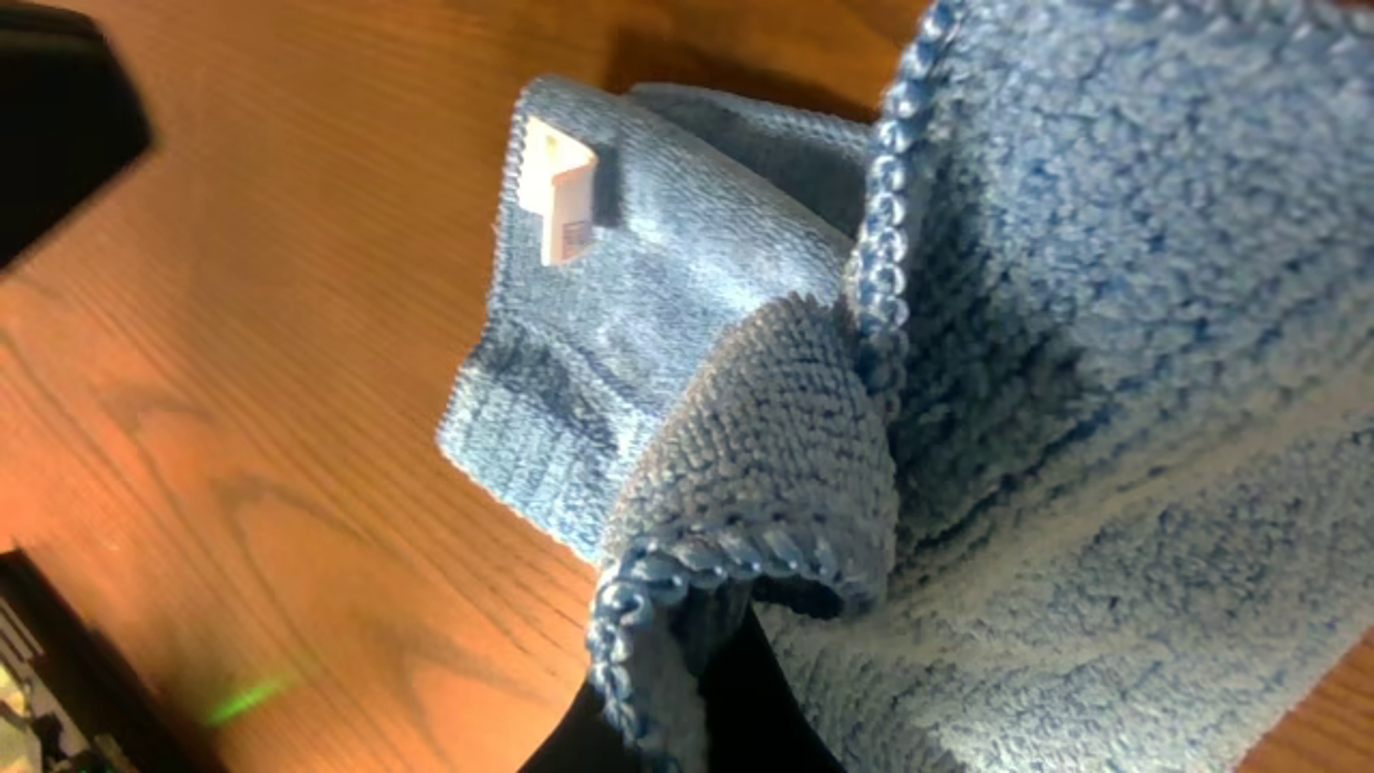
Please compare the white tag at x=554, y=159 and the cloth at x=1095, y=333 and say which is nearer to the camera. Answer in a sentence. Between the white tag at x=554, y=159 and the cloth at x=1095, y=333, the one more in the foreground is the cloth.
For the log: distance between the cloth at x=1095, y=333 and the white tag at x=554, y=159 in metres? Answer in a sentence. The vector from the cloth at x=1095, y=333 to the white tag at x=554, y=159 has a length of 0.111 meters.
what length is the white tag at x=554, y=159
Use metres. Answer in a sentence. Taking its longest dimension, the white tag at x=554, y=159 measures about 0.029 meters.
